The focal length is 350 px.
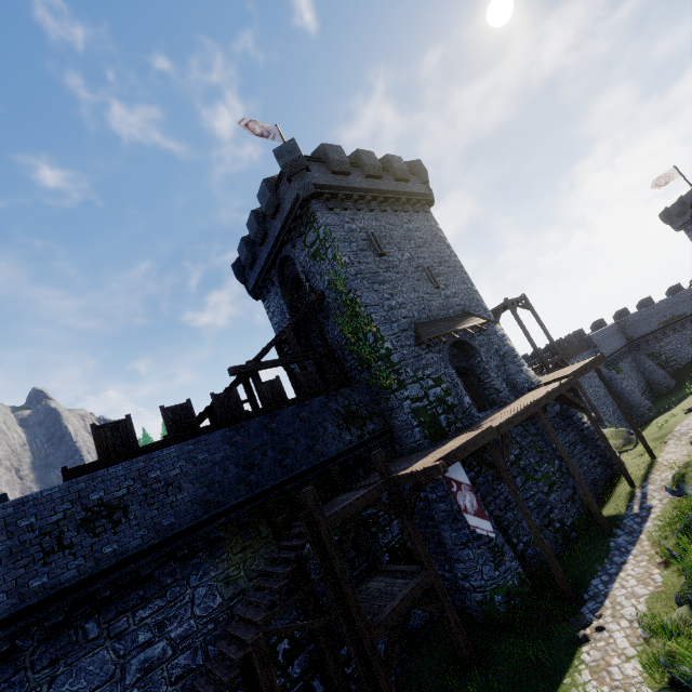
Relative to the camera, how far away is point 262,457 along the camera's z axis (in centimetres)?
1299

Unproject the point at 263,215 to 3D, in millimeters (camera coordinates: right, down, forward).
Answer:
(-5233, -8243, 21891)

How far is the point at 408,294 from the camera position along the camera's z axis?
18828 millimetres

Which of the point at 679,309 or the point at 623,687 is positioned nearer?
the point at 623,687

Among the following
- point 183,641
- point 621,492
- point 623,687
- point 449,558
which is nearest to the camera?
point 623,687

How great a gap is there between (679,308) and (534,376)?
32.2 meters

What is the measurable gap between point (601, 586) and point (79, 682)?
602 inches

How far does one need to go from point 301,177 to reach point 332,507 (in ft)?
51.9

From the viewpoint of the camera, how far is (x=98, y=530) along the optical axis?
962 centimetres

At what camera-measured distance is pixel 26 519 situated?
8.96 m

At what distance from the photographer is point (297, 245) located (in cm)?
2028

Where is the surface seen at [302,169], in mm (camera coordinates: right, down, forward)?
(-2298, -9277, 18156)

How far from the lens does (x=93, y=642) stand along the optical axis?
8984mm

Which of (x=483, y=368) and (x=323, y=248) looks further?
(x=483, y=368)

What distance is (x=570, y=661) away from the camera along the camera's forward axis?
30.4 ft

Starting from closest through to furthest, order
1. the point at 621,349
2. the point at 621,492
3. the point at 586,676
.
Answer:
the point at 586,676 → the point at 621,492 → the point at 621,349

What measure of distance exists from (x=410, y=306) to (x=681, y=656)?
48.1 ft

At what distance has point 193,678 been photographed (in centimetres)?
970

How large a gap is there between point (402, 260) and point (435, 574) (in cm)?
1514

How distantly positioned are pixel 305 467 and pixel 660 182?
57.2 meters

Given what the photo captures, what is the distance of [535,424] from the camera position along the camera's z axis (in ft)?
61.3

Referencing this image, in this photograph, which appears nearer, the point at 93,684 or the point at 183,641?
the point at 93,684

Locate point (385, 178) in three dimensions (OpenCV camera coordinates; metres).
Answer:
(2.50, -10.59, 21.94)
